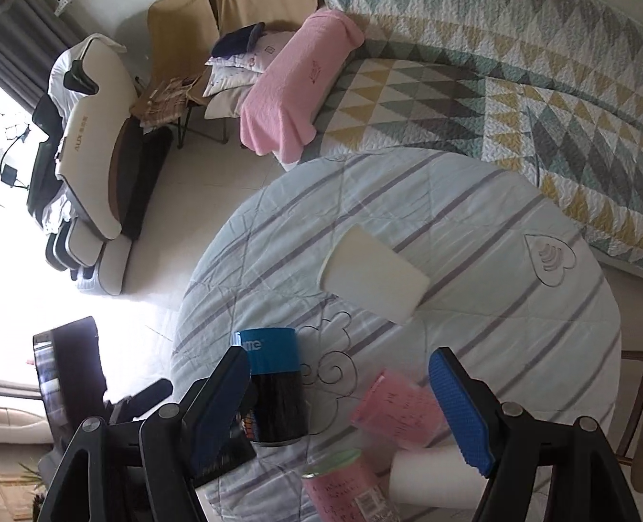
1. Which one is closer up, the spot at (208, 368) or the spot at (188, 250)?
The spot at (208, 368)
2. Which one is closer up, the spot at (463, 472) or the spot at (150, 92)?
The spot at (463, 472)
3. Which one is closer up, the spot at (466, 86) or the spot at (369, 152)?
The spot at (369, 152)
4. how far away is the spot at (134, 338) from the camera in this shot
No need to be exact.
Approximately 50 inches
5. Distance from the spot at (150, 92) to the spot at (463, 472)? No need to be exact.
Approximately 79 inches
